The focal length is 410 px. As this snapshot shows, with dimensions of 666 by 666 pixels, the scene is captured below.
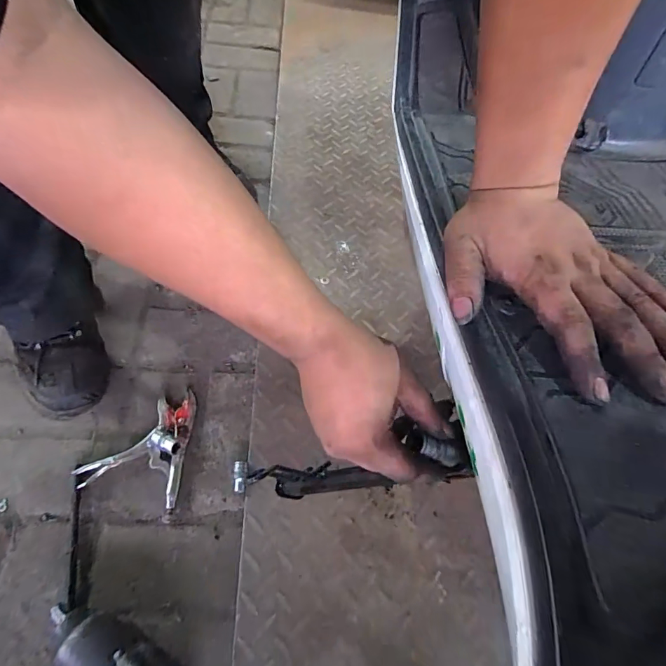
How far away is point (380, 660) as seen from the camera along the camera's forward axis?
1.629ft

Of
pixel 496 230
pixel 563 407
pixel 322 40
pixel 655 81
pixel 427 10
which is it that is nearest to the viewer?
pixel 563 407

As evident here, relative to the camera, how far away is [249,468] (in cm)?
57.6

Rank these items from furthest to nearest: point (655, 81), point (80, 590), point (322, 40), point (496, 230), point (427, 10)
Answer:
point (322, 40) > point (80, 590) > point (427, 10) > point (655, 81) > point (496, 230)

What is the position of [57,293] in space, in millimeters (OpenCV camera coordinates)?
(-361, -52, 535)

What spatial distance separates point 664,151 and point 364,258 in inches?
17.62

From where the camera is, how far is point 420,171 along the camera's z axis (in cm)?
37.5

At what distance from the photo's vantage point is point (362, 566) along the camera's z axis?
1.782 feet

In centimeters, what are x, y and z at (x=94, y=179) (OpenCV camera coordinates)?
(-12.3, -7.9, 20.9)

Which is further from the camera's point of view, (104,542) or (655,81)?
(104,542)

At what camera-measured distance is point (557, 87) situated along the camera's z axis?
235 millimetres

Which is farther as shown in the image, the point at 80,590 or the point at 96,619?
the point at 80,590

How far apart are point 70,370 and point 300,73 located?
3.140ft

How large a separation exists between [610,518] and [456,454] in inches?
5.52

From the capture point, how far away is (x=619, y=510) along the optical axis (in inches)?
7.46

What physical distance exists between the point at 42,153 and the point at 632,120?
48.8 cm

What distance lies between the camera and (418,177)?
0.374m

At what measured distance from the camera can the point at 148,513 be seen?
54.7 cm

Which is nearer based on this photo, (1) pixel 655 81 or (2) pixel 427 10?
(1) pixel 655 81

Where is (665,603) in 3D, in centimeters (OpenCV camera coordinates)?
(12.7, 10.4, 16.3)

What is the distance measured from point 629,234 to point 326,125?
79.5 centimetres

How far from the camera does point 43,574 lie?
1.646 feet

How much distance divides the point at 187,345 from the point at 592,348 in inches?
22.53
